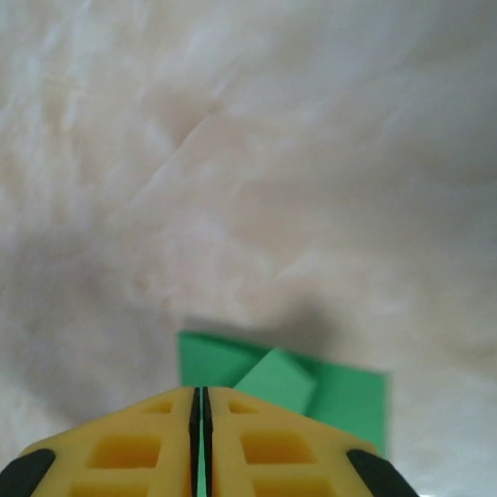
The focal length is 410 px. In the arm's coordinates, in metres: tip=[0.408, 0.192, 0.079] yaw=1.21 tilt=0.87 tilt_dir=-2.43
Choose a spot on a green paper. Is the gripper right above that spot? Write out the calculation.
Green paper: at (279, 382)
Where the gripper would land: (344, 343)
Error right in the image ≈ -0.020 m
Error up in the image ≈ -0.017 m
Image right, in the arm's axes = (cos(yaw), sin(yaw)) = (cos(1.21), sin(1.21)) = (0.353, 0.936)
Image up, in the arm's axes = (-sin(yaw), cos(yaw)) = (-0.936, 0.353)
Move = error right · image right + error up · image up = -0.020 · (0.353, 0.936) + (-0.017) · (-0.936, 0.353) = (0.009, -0.025) m
Target = tip + move = (0.408, 0.192) + (0.009, -0.025) = (0.417, 0.167) m
Length of the move = √(0.009² + (-0.025)²) = 0.027 m
Lined up (within 0.02 m)? 0.027 ≥ 0.02, so no
